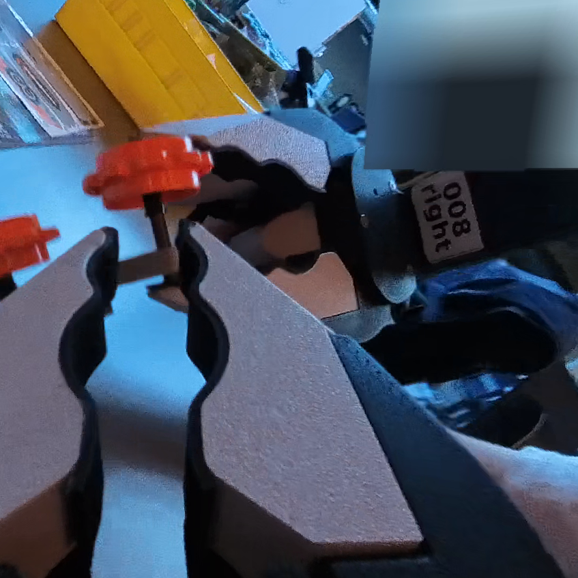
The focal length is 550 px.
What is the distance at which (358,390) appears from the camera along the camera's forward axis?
0.294ft

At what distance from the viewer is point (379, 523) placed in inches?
2.79

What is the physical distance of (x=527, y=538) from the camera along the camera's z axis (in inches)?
2.90

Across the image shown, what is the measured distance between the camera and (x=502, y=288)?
1.30 metres

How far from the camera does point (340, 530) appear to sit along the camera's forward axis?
6.9 cm

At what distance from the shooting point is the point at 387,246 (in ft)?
0.87

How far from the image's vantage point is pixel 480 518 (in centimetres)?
7.4

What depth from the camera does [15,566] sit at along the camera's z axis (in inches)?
2.43
